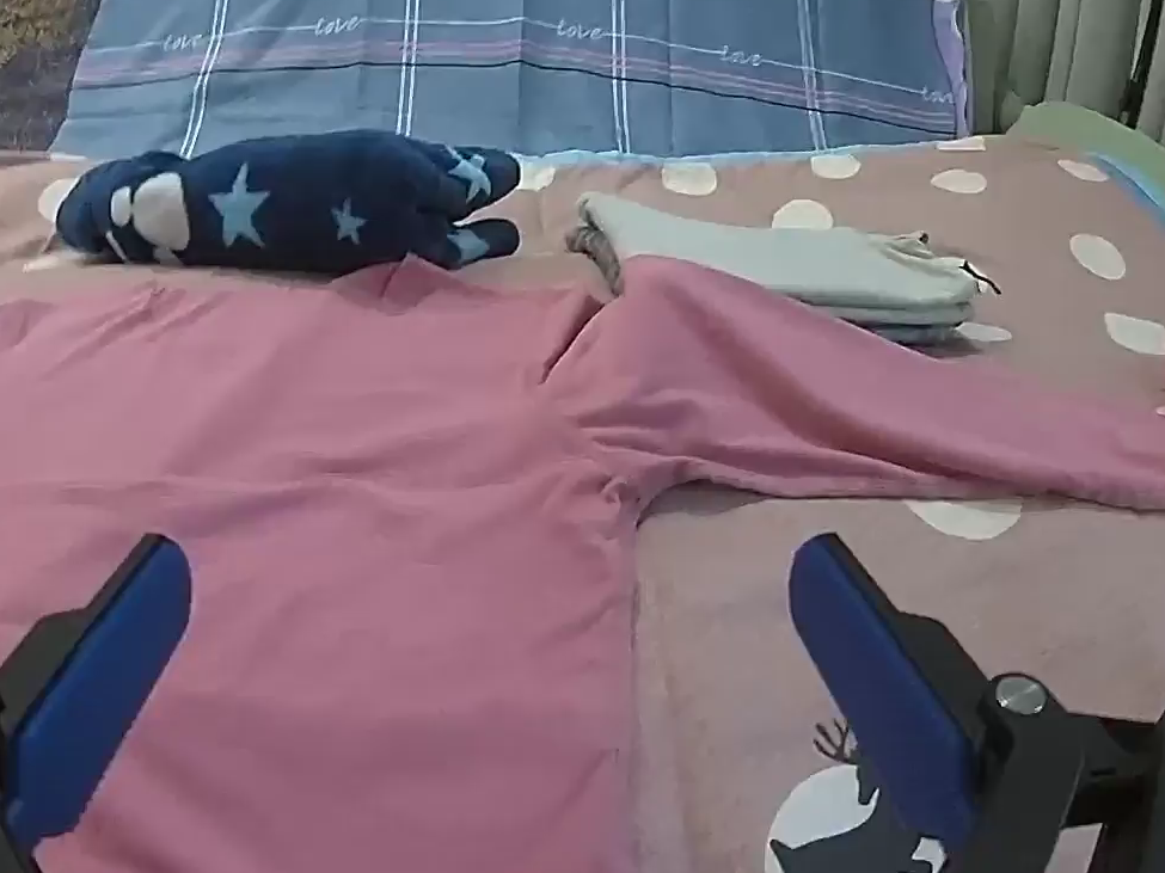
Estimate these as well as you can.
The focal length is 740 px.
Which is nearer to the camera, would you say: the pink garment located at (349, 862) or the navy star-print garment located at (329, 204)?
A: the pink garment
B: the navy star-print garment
A: the pink garment
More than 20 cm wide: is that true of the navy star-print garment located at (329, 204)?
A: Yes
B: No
B: No
